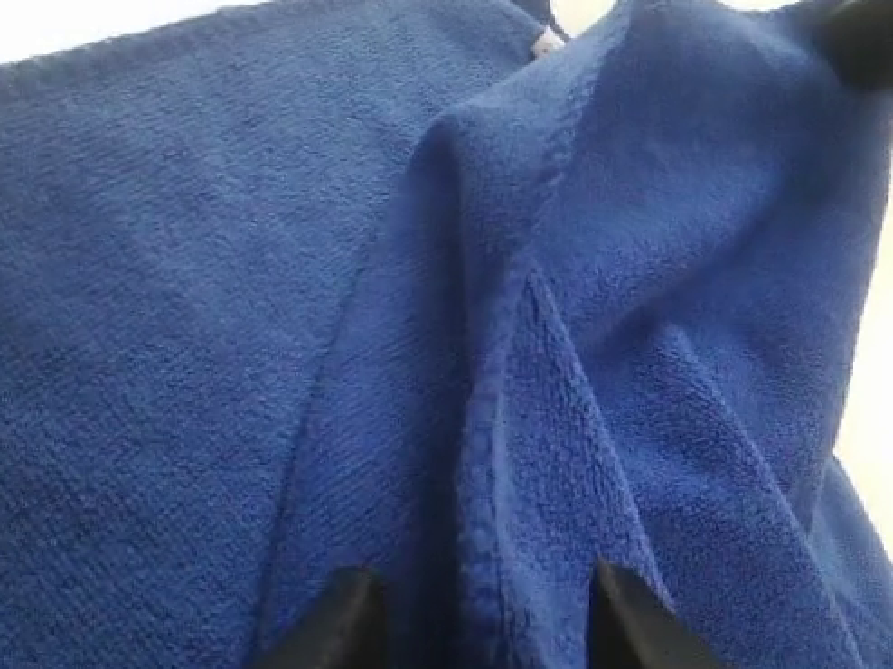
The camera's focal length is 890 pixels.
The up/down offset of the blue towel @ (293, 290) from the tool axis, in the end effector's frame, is 34 millimetres up.
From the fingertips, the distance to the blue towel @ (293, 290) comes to 71 millimetres.
